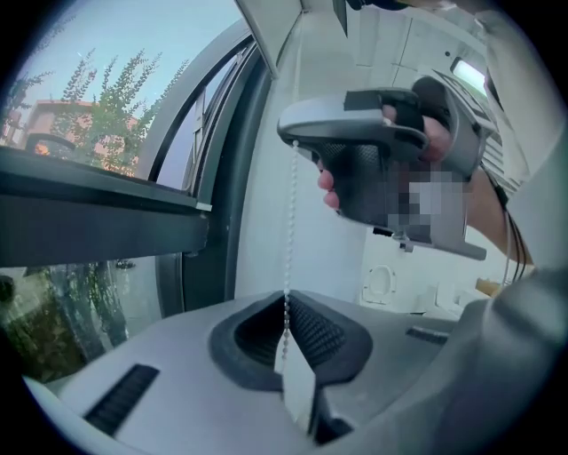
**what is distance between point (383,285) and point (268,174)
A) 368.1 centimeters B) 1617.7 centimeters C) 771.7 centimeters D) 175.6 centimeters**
D)

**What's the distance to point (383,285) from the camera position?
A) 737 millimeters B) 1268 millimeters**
B)

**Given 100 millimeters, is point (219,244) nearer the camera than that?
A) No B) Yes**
A)

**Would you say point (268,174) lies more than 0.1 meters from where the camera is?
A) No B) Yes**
B)

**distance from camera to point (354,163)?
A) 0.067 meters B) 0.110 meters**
B)

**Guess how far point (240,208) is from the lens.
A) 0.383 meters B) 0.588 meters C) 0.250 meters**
C)

